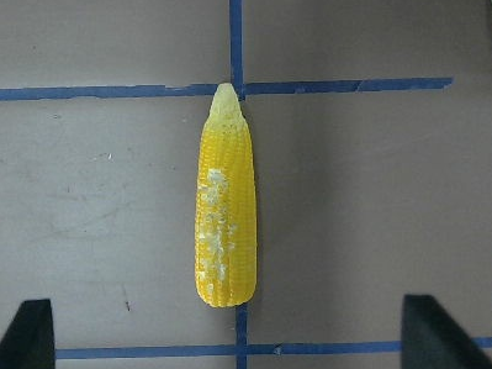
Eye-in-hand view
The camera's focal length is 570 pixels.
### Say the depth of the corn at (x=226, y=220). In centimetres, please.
roughly 47.5 centimetres

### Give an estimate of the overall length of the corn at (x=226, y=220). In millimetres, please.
roughly 186 millimetres

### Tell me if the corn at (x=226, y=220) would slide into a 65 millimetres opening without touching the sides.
yep

